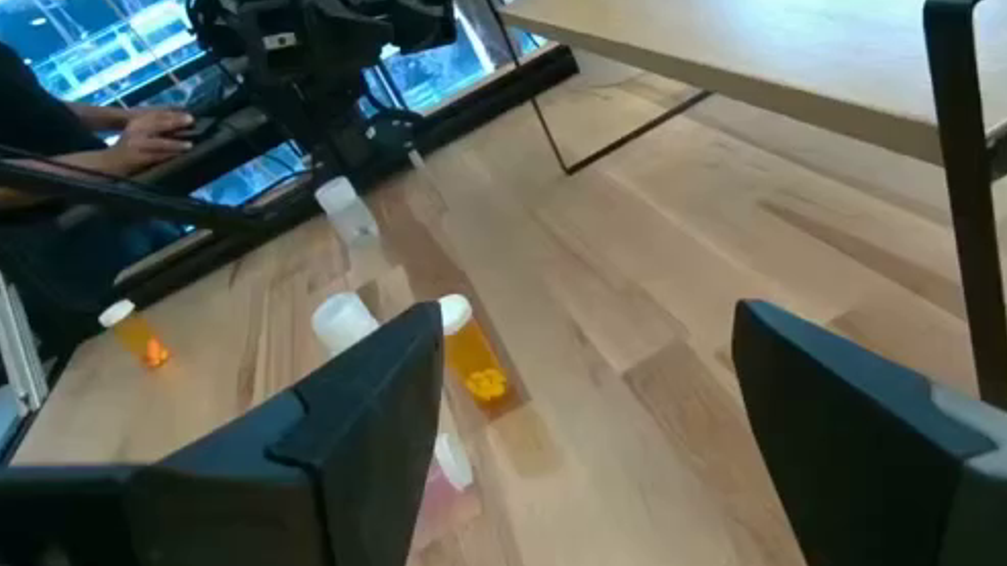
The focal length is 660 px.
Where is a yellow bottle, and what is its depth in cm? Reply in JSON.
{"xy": [125, 323], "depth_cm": 55.9}
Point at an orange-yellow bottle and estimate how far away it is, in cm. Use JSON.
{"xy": [470, 356], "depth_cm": 34.2}
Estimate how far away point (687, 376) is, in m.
0.32
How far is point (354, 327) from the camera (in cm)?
38.2
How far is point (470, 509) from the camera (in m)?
0.30
